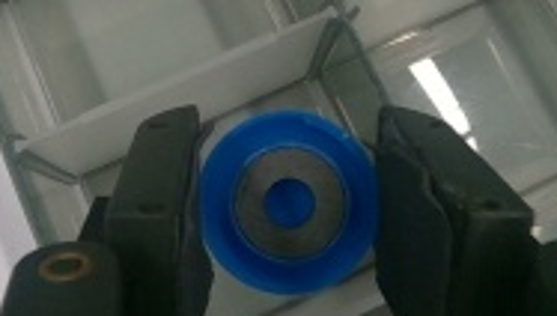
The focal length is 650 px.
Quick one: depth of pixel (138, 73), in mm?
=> 155mm
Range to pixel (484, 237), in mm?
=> 71mm
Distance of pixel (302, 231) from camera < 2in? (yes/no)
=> no
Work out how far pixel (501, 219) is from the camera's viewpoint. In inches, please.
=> 2.8in
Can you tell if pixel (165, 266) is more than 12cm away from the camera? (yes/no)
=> no
